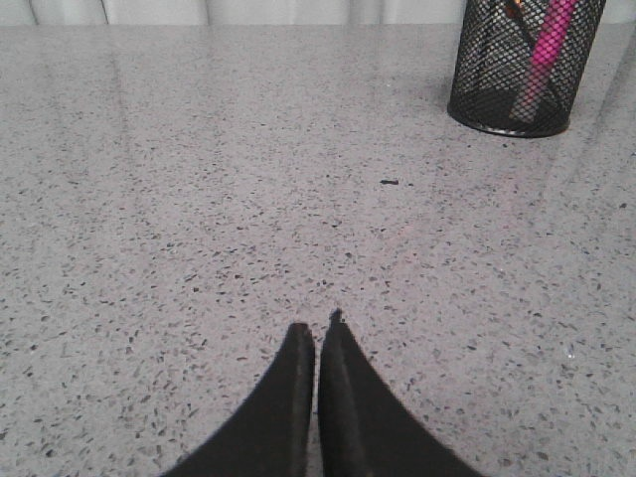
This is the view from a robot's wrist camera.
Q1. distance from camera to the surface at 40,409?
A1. Looks like 15.2 centimeters.

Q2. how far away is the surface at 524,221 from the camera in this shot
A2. I'd say 24.0 centimeters.

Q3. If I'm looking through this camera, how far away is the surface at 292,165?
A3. 28.5 centimeters from the camera.

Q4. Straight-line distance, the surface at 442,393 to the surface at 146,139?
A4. My estimate is 23.8 centimeters.

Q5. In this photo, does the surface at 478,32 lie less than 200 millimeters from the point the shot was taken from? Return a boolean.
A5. False

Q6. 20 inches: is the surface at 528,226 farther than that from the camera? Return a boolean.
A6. False

